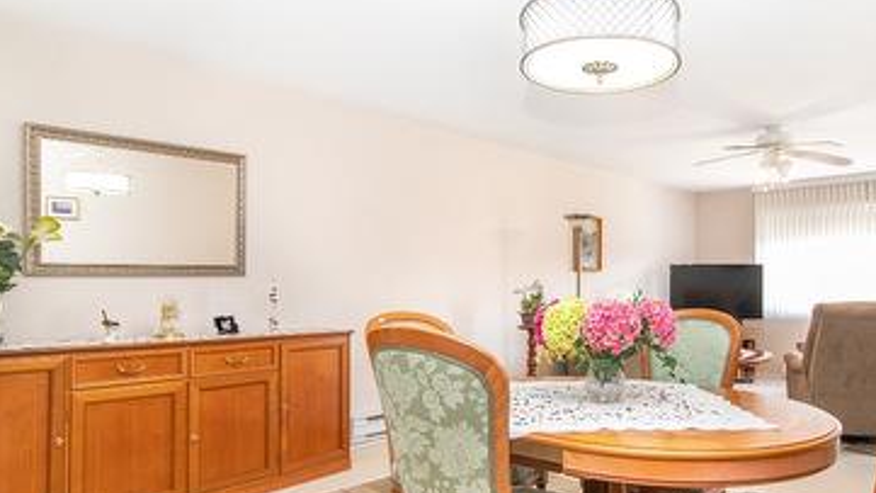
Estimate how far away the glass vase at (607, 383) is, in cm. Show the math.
Edges: (605, 358), (605, 403)
Actual span ≈ 15.0 cm
Span in the image = 403 - 358 = 45 px
Focal length ≈ 620 px
Depth = focal length · actual span / span in the image = 620 · 15.0 / 45 = 206.7 cm
